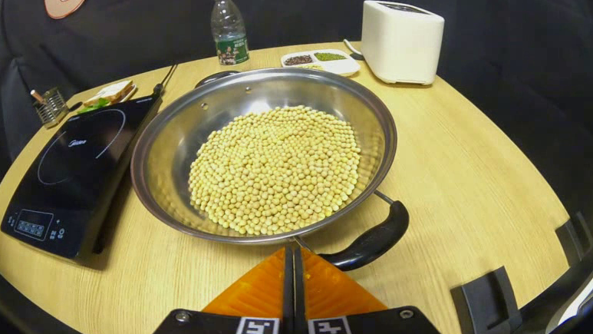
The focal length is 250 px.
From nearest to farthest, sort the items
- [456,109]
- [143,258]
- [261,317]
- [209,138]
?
[261,317], [143,258], [209,138], [456,109]

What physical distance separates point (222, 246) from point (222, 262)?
0.062 feet

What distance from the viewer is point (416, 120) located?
33.8 cm

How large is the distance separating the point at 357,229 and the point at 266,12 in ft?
2.36

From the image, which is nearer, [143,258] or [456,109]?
[143,258]

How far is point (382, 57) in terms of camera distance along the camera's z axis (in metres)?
0.39

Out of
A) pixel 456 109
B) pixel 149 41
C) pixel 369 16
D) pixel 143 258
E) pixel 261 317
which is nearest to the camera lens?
pixel 261 317

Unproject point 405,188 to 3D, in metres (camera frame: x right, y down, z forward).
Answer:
(0.119, 0.029, 0.251)

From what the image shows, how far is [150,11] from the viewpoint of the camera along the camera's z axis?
50.3 centimetres

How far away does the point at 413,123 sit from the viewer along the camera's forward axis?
0.33 meters

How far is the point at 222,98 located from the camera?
0.30 metres

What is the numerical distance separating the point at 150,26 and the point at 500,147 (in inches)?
36.61

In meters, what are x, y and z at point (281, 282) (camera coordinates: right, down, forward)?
(-0.007, 0.065, 0.109)

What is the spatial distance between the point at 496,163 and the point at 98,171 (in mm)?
518

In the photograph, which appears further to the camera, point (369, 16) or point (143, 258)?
point (369, 16)

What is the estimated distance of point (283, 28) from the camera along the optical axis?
648 millimetres

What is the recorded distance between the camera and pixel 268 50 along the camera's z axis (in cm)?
62.3

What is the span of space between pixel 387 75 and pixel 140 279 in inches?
19.72

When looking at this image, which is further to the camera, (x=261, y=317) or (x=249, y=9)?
(x=249, y=9)

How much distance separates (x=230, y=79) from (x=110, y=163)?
0.666 ft

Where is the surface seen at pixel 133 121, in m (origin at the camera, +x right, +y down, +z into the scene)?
(-0.245, -0.071, 0.304)

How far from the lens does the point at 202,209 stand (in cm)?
22.9

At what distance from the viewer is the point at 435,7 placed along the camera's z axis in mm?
563
